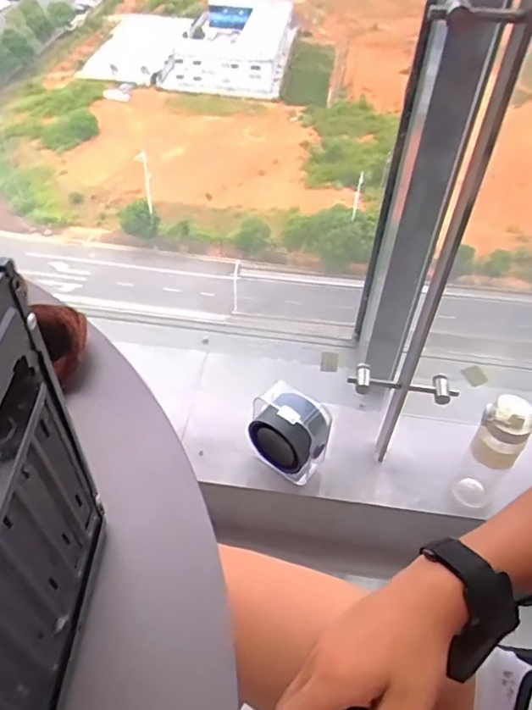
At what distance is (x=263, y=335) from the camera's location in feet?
4.190

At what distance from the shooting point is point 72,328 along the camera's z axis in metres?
0.375

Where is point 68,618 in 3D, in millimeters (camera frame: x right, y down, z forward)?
(-90, 120, 253)

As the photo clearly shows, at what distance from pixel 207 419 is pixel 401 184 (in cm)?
66.7

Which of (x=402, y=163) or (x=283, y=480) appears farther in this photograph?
(x=402, y=163)

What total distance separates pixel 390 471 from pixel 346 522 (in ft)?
0.435

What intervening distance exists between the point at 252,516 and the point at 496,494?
43.4 centimetres

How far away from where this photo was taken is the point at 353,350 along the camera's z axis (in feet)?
4.027

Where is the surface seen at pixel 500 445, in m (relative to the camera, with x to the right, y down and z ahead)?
(0.364, 0.140, 0.864)

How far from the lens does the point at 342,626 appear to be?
381mm

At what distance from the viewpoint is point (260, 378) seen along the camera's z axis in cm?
118.9

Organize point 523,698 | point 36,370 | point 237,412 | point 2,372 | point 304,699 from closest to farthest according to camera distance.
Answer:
1. point 2,372
2. point 36,370
3. point 304,699
4. point 523,698
5. point 237,412

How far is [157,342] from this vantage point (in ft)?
3.932

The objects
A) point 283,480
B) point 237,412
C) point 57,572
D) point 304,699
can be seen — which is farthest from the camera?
point 237,412

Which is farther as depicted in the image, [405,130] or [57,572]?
[405,130]

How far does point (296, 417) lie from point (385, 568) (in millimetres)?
384

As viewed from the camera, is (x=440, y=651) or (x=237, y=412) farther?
(x=237, y=412)

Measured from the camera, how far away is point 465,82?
738mm

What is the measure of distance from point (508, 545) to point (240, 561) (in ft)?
0.764

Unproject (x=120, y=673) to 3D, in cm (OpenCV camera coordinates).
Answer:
(-7.6, 16.7, 29.2)

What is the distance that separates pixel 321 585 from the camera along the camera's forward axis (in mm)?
506

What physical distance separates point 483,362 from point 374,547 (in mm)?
458

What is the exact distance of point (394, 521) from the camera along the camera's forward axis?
985 millimetres
